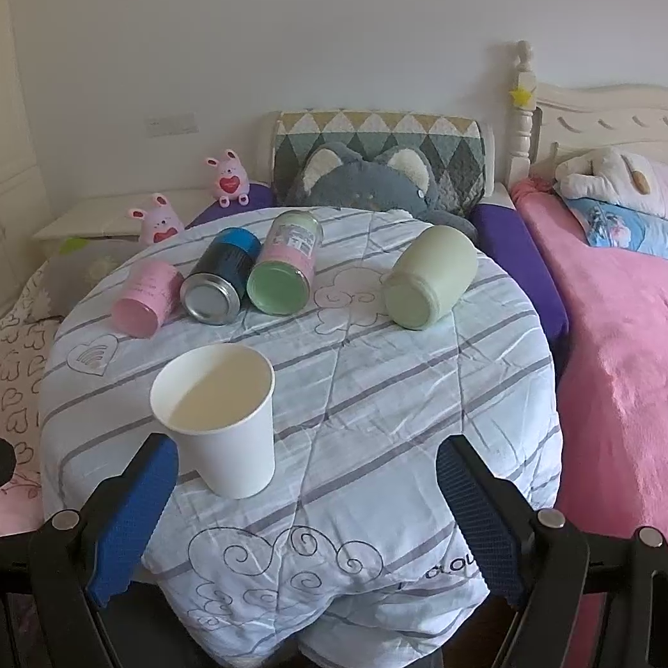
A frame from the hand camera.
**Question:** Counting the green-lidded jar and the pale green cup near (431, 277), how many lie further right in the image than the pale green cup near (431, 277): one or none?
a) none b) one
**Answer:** a

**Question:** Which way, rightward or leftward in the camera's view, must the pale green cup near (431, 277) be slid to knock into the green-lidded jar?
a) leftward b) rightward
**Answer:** a

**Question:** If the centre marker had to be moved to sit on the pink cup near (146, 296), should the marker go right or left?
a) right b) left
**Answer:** b

